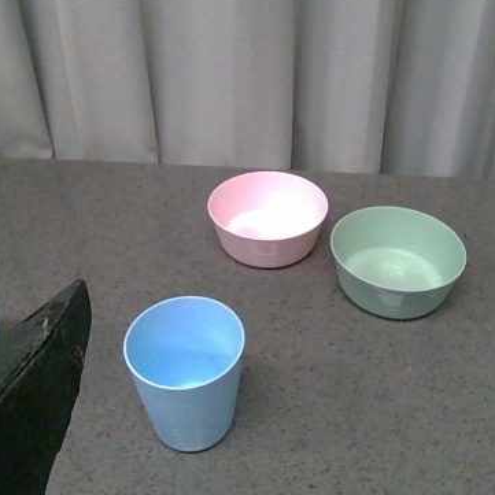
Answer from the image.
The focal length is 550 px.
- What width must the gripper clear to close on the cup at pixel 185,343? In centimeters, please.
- My estimate is 7.2 centimeters.
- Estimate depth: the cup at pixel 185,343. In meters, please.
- Close to 0.397 meters.
